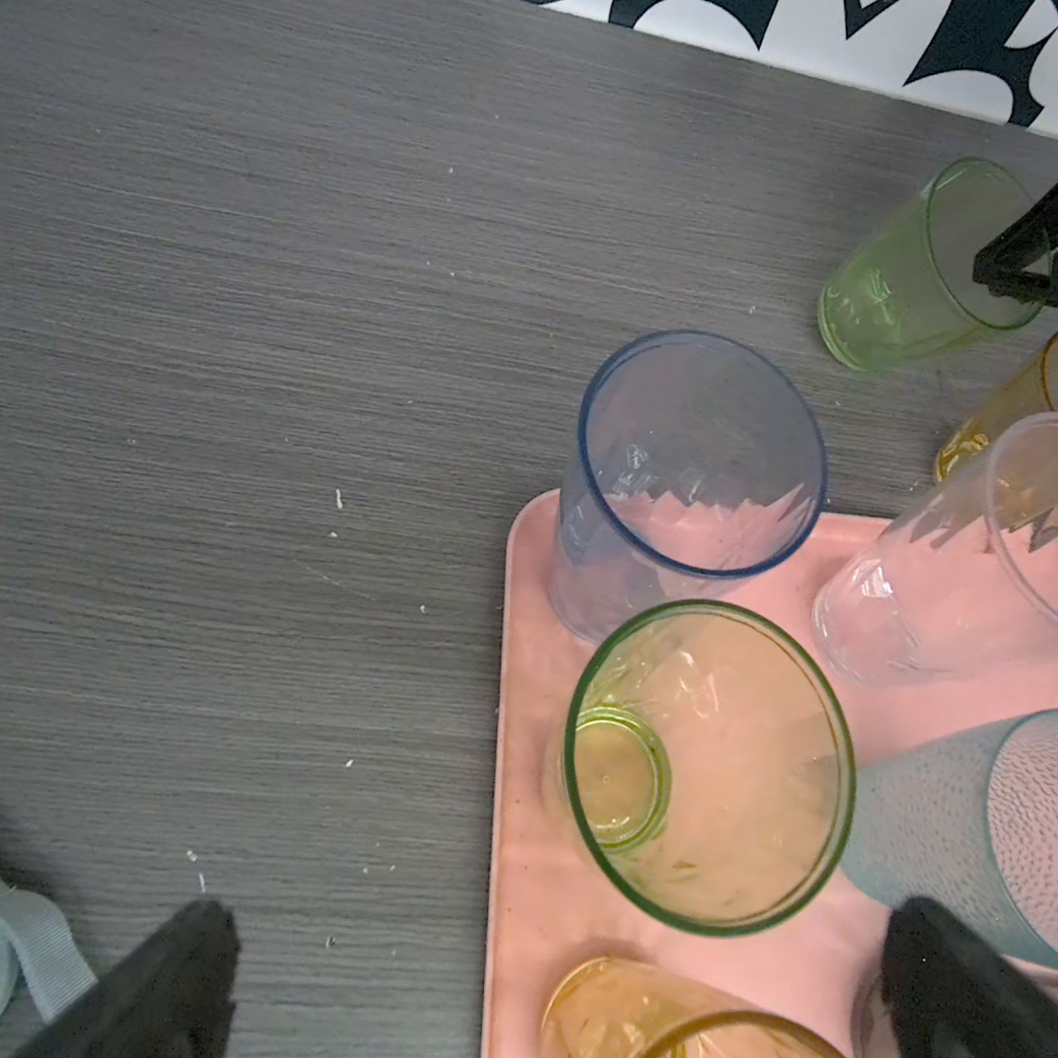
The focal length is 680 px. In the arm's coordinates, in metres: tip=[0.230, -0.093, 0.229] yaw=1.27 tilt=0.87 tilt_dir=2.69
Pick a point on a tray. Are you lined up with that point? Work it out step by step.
Tray: pixel (560, 916)
Where the gripper would land if it went straight down: (460, 884)
Offset right in the image ≈ 0.043 m
Offset up in the image ≈ -0.012 m
Image right, in the arm's axes = (cos(yaw), sin(yaw)) = (cos(1.27), sin(1.27)) = (0.296, 0.955)
Image up, in the arm's axes = (-sin(yaw), cos(yaw)) = (-0.955, 0.296)
Move = offset right · image right + offset up · image up = 0.043 · (0.296, 0.955) + (-0.012) · (-0.955, 0.296) = (0.024, 0.038) m
Goal = tip + move = (0.230, -0.093) + (0.024, 0.038) = (0.254, -0.055) m
Length of the move = √(0.024² + 0.038²) = 0.045 m
Lined up (within 0.02 m)? 0.045 ≥ 0.02, so no
